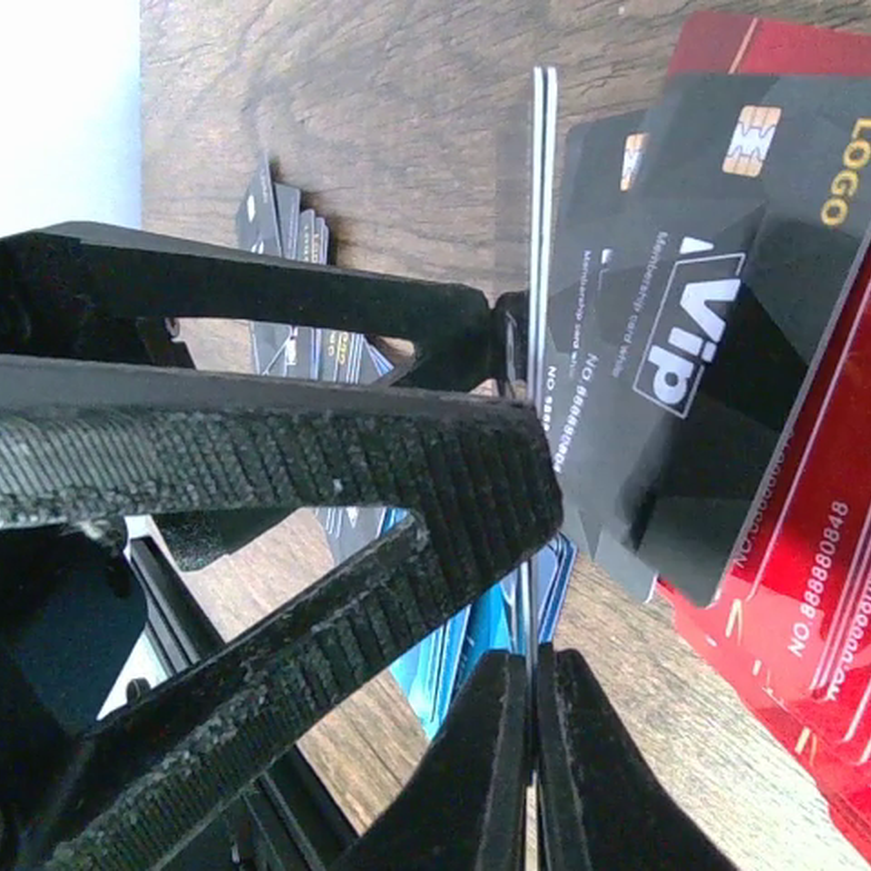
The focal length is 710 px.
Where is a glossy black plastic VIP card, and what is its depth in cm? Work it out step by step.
Location: (697, 298)
Opposite edges: (584, 527), (772, 77)
Span in the image = sqrt((772 - 584)^2 + (527 - 77)^2) = 488 px
Physical span: about 9.5 cm
Depth = focal length * physical span / span in the image = 710 * 9.5 / 488 = 13.8 cm
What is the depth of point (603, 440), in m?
0.152
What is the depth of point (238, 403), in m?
0.062
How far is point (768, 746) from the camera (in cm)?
13.4
